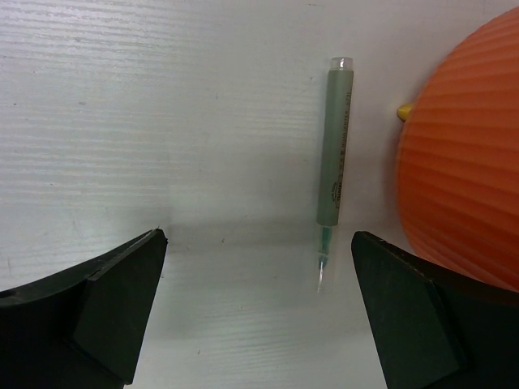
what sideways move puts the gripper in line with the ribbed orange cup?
right by 7.2 cm

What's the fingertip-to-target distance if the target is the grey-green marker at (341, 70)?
8.8 cm

